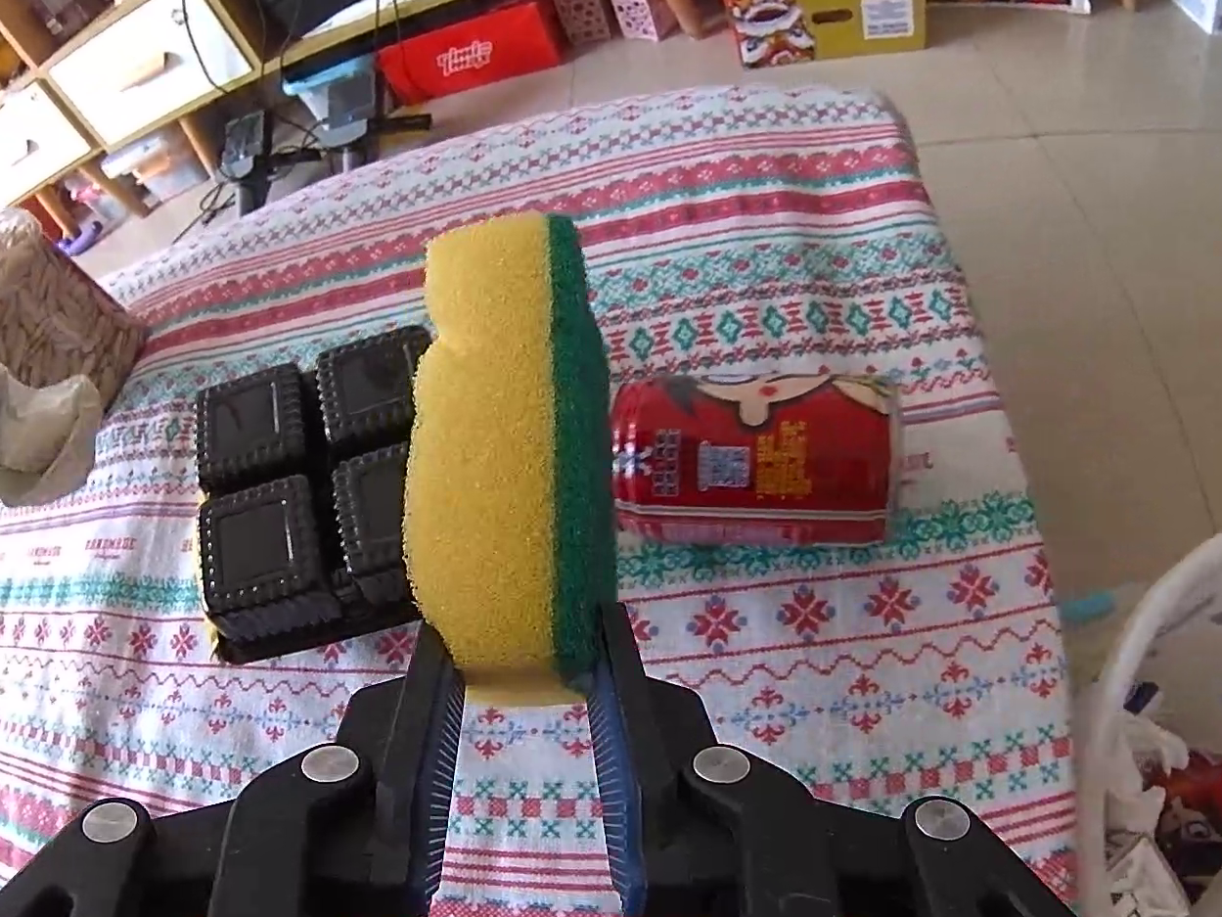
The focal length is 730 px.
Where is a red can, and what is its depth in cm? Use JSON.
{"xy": [771, 457], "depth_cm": 19.1}
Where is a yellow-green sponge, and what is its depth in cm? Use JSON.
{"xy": [511, 541], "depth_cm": 9.0}
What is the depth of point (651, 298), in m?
0.30
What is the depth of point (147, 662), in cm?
29.3
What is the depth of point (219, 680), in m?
0.27
